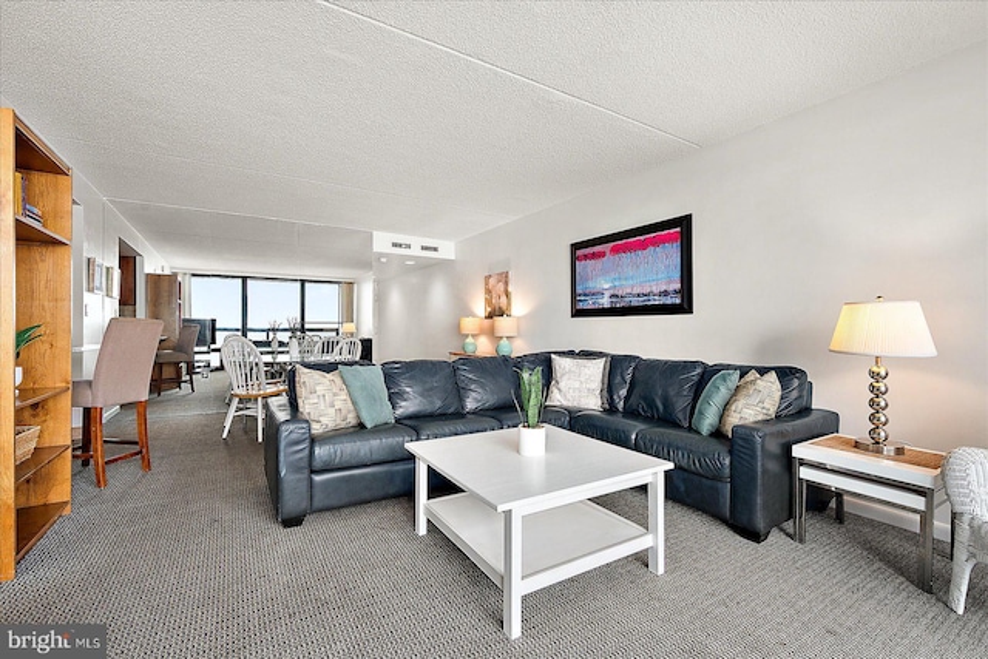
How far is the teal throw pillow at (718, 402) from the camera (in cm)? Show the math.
Opposite edges: (728, 369), (699, 433)
Physical size: about 42.2 cm
Size in pixels = sqrt((728 - 699)^2 + (433 - 369)^2) = 70 px
Focal length: about 460 px
Depth = focal length * physical size / size in pixels = 460 * 42.2 / 70 = 277.3 cm
